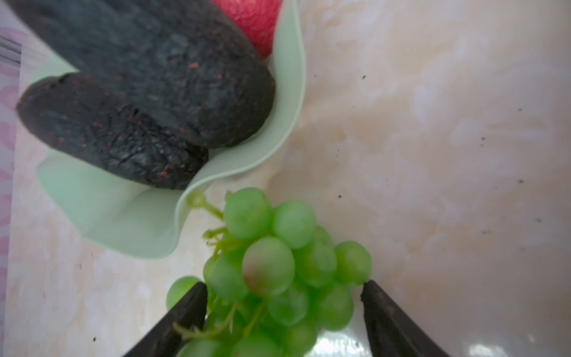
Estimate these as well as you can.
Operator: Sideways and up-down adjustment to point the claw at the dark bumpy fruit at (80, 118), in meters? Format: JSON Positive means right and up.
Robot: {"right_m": -0.092, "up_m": 0.070}
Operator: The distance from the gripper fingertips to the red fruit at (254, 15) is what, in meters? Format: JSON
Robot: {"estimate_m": 0.122}
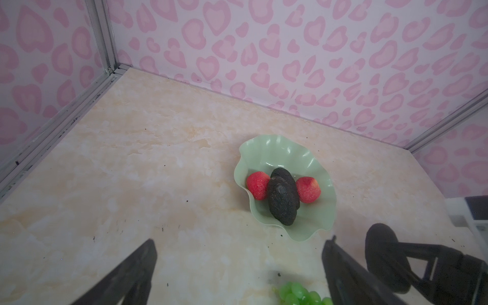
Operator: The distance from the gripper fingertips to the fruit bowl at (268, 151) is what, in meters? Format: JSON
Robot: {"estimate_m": 0.342}
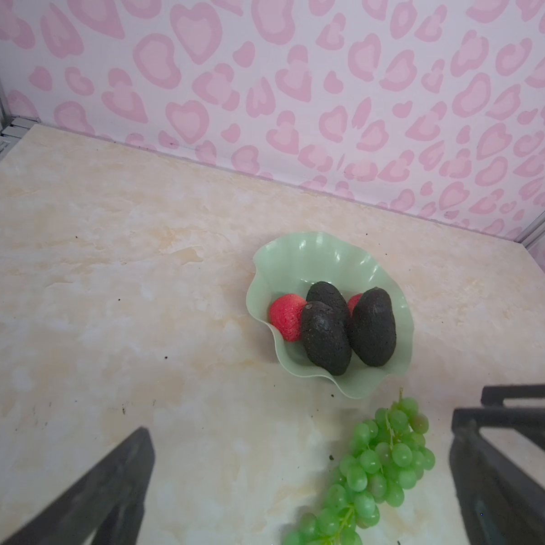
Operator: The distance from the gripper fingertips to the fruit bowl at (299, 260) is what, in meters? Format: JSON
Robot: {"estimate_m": 0.358}
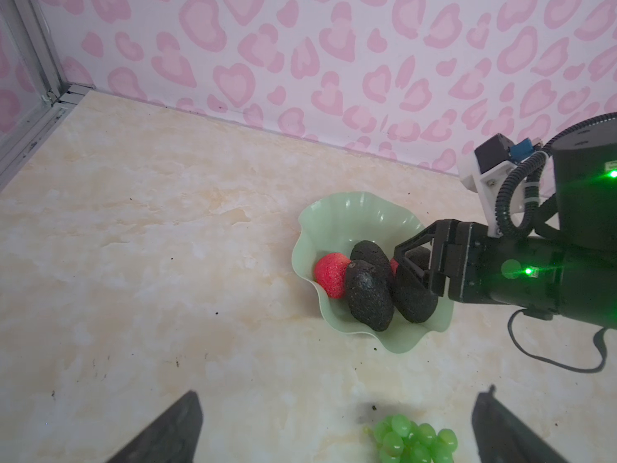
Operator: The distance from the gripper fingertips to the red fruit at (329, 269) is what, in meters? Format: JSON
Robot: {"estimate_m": 0.249}
